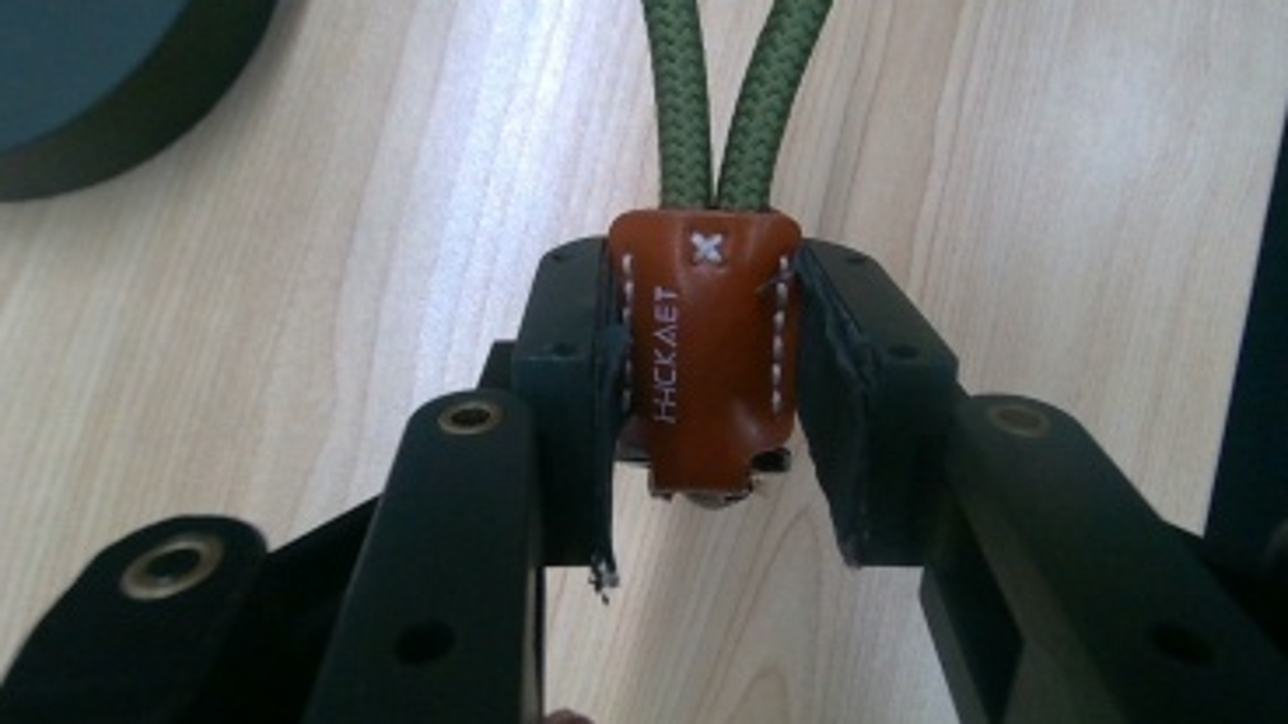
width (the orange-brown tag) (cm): 2.0
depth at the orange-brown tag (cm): 9.4
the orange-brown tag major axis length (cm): 3.6
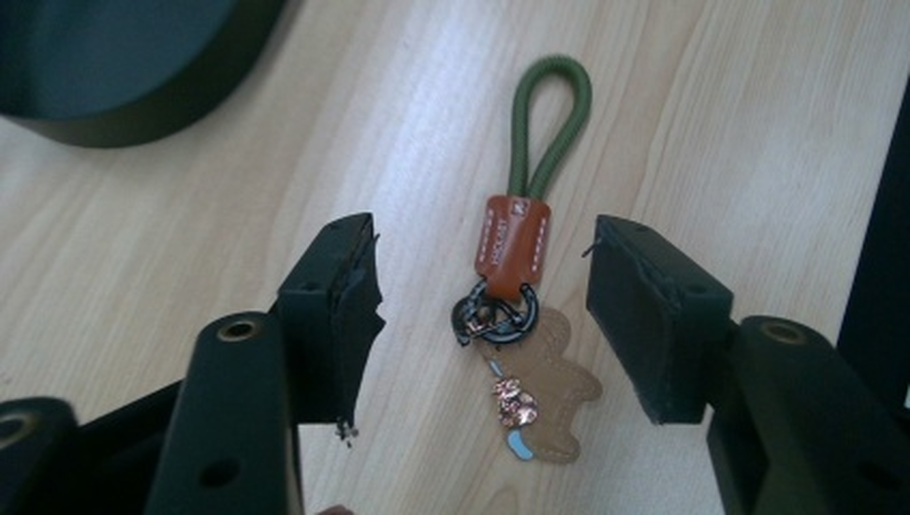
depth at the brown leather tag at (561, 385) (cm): 18.5
